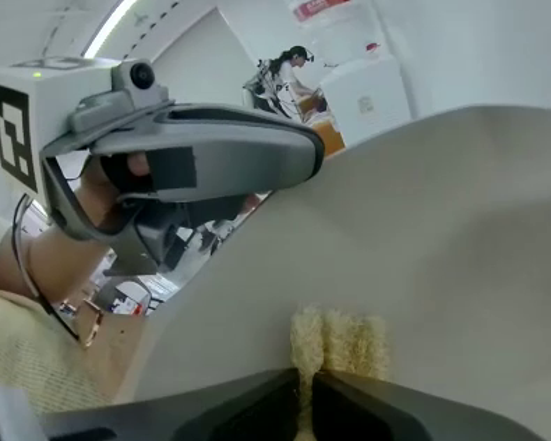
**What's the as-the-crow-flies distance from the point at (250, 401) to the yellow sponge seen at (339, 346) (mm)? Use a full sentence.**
The Euclidean distance from the point at (250, 401) to the yellow sponge seen at (339, 346) measures 65 millimetres.

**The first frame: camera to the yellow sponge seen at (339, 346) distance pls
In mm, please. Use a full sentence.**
The depth of the yellow sponge seen at (339, 346) is 104 millimetres.

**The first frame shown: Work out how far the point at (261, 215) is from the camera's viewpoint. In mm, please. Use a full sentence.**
The scene depth at the point at (261, 215) is 120 millimetres.

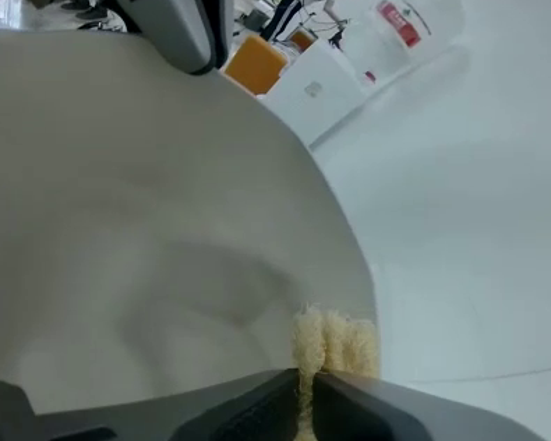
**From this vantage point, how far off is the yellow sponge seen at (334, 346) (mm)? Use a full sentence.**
From where the picture was taken, the yellow sponge seen at (334, 346) is about 106 millimetres away.

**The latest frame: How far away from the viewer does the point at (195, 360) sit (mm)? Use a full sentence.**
Looking through the camera, the point at (195, 360) is about 129 millimetres away.

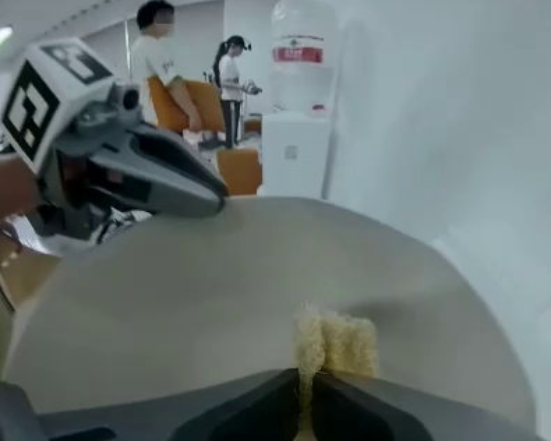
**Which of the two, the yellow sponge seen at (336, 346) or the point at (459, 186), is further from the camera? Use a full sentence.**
Seen from the camera, of the yellow sponge seen at (336, 346) and the point at (459, 186) the further one is the point at (459, 186).

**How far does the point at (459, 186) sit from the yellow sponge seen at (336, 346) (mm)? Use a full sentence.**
The vector from the yellow sponge seen at (336, 346) to the point at (459, 186) has a length of 309 millimetres.

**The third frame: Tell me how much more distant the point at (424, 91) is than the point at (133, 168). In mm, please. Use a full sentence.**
Subtracting the depth of the point at (133, 168) from that of the point at (424, 91) gives 186 millimetres.

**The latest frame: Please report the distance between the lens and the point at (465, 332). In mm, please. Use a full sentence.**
The point at (465, 332) sits 98 millimetres from the camera.

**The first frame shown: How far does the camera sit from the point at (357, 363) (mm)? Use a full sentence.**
Along the camera's viewing axis, the point at (357, 363) is 100 millimetres out.

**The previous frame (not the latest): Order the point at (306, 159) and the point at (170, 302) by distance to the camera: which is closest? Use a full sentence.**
Looking at the point at (306, 159) and the point at (170, 302), the camera sits closer to the point at (170, 302).

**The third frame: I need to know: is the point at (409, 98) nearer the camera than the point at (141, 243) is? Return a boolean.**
false

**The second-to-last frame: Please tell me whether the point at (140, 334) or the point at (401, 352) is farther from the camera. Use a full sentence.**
Ranking the point at (140, 334) and the point at (401, 352) by depth, the farther comes out as the point at (401, 352).

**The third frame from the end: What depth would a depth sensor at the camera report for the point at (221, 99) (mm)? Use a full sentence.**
The estimated depth of the point at (221, 99) from the camera is 3590 millimetres.

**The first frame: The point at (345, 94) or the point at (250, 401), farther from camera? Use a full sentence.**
When the point at (345, 94) and the point at (250, 401) are compared by camera distance, the farther is the point at (345, 94).

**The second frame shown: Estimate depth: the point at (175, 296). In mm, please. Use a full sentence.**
Measured from the camera, the point at (175, 296) is 145 millimetres away.

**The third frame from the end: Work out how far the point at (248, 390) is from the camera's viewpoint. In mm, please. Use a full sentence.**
The point at (248, 390) has a depth from the camera of 70 millimetres.

